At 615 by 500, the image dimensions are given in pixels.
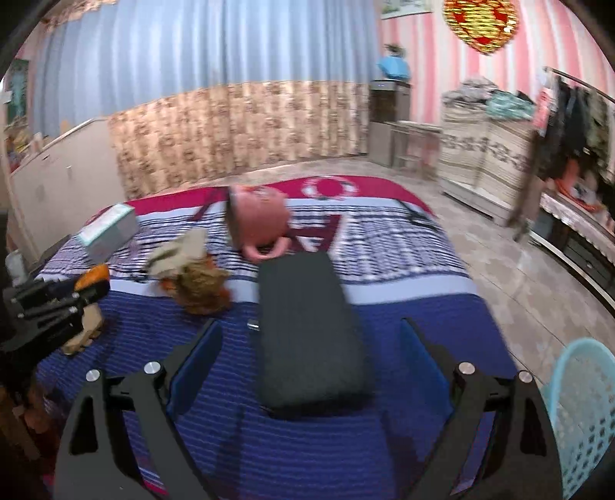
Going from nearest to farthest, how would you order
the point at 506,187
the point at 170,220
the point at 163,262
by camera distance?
the point at 163,262
the point at 170,220
the point at 506,187

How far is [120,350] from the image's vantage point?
6.23 inches

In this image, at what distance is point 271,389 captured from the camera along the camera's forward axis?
13.6 cm

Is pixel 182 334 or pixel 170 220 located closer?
pixel 182 334

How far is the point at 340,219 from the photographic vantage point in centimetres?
31.8

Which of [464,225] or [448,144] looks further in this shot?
[448,144]

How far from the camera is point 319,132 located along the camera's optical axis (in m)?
2.416

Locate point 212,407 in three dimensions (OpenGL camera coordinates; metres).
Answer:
(-0.068, -0.109, -0.131)

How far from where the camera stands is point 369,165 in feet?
8.010

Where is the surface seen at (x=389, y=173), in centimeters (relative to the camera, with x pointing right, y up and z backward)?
(82.2, 80.6, -222.7)

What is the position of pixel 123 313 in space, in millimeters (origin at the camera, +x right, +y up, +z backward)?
(-204, -68, -197)

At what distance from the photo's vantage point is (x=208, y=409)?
129 mm

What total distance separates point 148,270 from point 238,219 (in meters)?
0.116

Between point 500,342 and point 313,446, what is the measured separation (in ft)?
0.610

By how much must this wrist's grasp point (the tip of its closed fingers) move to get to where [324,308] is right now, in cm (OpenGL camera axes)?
(1.1, -0.8, -5.8)

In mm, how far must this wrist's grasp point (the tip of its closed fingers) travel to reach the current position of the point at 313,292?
72

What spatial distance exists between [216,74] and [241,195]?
7.211ft

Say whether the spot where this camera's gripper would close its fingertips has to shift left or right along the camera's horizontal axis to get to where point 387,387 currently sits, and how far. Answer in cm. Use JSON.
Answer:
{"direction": "right", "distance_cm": 5.5}

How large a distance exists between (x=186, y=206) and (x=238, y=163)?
2085 millimetres

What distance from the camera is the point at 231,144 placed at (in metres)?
2.069

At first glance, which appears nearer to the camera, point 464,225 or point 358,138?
point 464,225

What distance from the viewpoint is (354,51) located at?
1939mm

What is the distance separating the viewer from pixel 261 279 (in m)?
0.218

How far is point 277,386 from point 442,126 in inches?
83.06

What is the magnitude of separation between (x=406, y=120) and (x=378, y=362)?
2716mm

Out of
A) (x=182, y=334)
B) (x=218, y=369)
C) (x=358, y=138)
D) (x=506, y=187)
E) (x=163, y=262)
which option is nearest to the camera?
(x=218, y=369)

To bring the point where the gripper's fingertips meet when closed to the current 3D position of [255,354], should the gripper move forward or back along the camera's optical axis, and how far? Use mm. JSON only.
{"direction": "forward", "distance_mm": 40}
